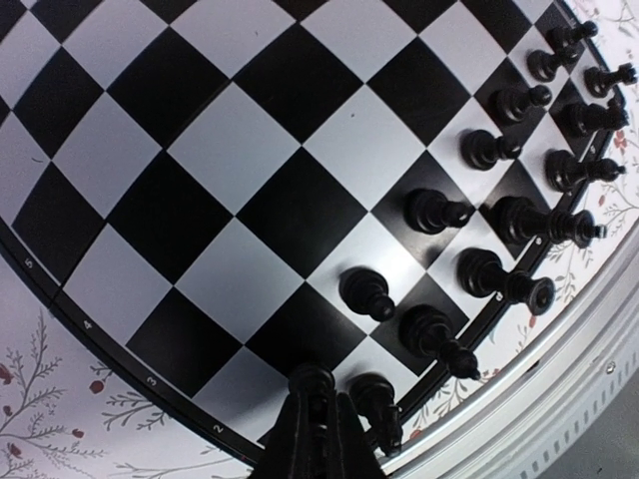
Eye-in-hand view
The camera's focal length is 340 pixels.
How much more remote from the camera is pixel (535, 444) than pixel (82, 284)?
1. 14 cm
2. 7 cm

2

From the camera, how far is pixel (332, 87)?
1. 6 cm
2. 11 cm

2

how about pixel (451, 121), is it farther than 30 cm from the camera
1. Yes
2. No

2

Please report the distance between the lens and pixel (49, 158).
1. 18 cm
2. 9 cm
3. 33 cm
4. 62 cm

2

